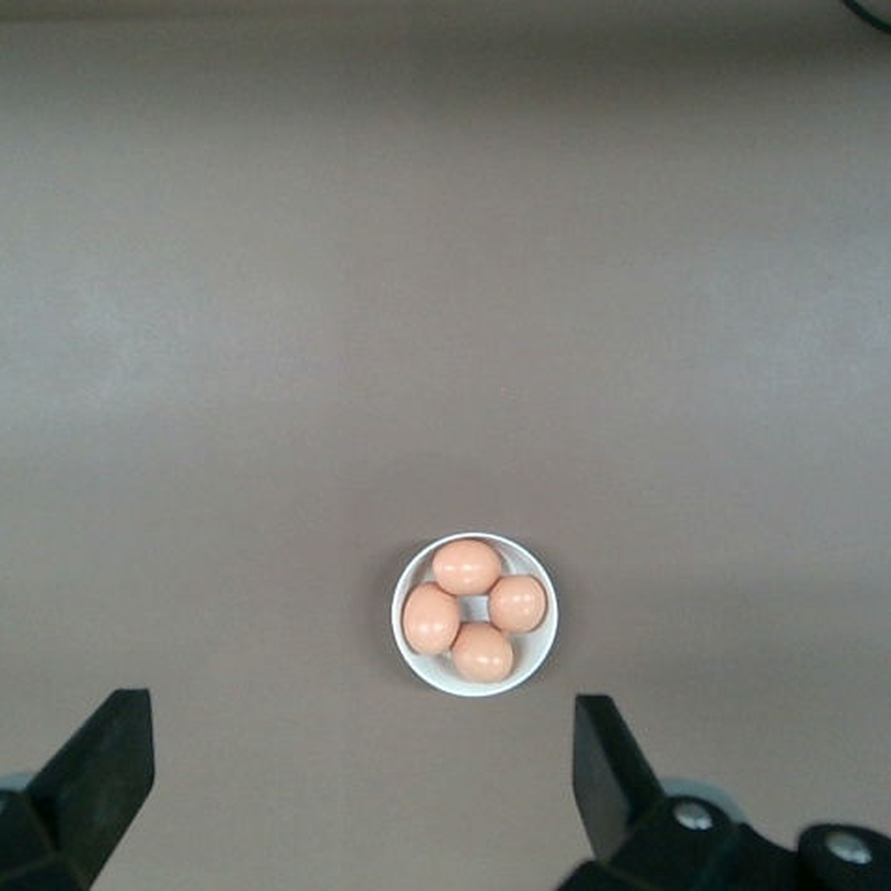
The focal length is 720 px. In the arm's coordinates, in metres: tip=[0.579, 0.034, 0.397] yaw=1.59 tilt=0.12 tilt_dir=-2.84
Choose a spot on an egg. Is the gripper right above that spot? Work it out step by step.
Egg: at (468, 565)
Going straight down, the gripper lands at: (415, 525)
Error right in the picture: about 0.040 m
Error up in the picture: about -0.024 m
Picture right, in the arm's axes = (cos(yaw), sin(yaw)) = (cos(1.59), sin(1.59)) = (-0.019, 1.000)
Picture up, in the arm's axes = (-sin(yaw), cos(yaw)) = (-1.000, -0.019)
Move = error right * picture right + error up * picture up = 0.040 * (-0.019, 1.000) + (-0.024) * (-1.000, -0.019) = (0.023, 0.040) m
New position = tip + move = (0.579, 0.034) + (0.023, 0.040) = (0.602, 0.074) m
Length of the move = sqrt(0.023^2 + 0.040^2) = 0.046 m
Lined up (within 0.02 m)? 0.046 >= 0.02, so no
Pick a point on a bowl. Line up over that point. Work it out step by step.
Bowl: at (533, 645)
Going straight down, the gripper lands at: (415, 525)
Error right in the picture: about 0.087 m
Error up in the picture: about -0.085 m
Picture right, in the arm's axes = (cos(yaw), sin(yaw)) = (cos(1.59), sin(1.59)) = (-0.019, 1.000)
Picture up, in the arm's axes = (-sin(yaw), cos(yaw)) = (-1.000, -0.019)
Move = error right * picture right + error up * picture up = 0.087 * (-0.019, 1.000) + (-0.085) * (-1.000, -0.019) = (0.083, 0.089) m
New position = tip + move = (0.579, 0.034) + (0.083, 0.089) = (0.662, 0.123) m
Length of the move = sqrt(0.083^2 + 0.089^2) = 0.122 m
Lined up already (within 0.02 m)? 0.122 >= 0.02, so no
